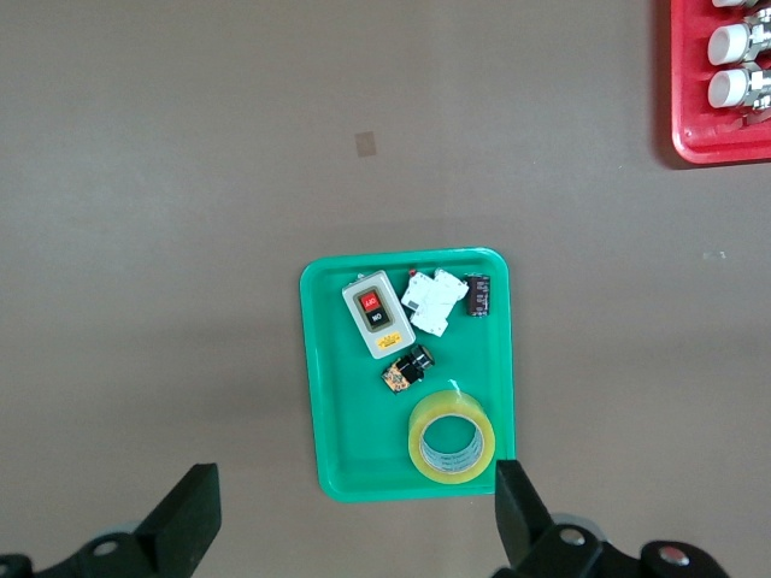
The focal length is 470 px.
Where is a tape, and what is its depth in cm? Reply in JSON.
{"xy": [461, 466], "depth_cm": 61.0}
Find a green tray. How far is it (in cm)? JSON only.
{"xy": [359, 418], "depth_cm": 64.1}
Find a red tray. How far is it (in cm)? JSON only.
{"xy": [707, 135], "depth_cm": 58.3}
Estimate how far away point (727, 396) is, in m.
0.633
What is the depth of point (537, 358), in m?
0.628
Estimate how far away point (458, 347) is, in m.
0.623
